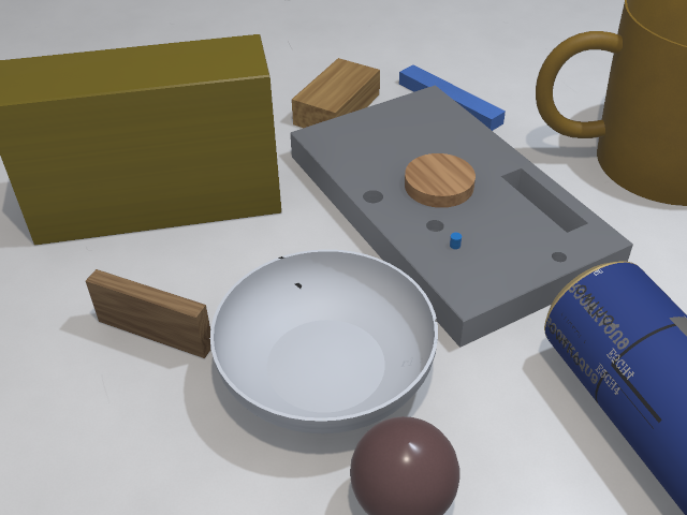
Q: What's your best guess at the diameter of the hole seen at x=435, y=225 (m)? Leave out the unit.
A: 0.009
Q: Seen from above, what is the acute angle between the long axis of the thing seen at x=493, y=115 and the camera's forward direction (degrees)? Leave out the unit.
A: 42
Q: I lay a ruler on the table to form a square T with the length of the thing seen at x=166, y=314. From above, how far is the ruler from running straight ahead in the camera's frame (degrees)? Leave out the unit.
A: 23
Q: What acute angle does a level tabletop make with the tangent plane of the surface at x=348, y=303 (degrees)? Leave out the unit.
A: 32
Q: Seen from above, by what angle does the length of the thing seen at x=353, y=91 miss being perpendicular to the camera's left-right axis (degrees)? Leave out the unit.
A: 31
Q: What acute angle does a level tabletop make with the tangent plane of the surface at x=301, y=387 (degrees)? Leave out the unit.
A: 0
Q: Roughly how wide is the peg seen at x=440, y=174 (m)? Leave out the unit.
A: 0.039
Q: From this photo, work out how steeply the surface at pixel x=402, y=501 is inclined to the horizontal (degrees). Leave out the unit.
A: 62
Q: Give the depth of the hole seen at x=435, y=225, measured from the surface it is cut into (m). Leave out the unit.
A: 0.007
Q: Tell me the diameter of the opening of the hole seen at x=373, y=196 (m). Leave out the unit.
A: 0.011
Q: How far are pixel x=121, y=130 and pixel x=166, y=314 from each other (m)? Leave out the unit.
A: 0.102
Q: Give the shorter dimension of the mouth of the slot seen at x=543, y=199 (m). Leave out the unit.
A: 0.015
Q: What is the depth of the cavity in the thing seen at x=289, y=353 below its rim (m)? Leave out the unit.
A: 0.027
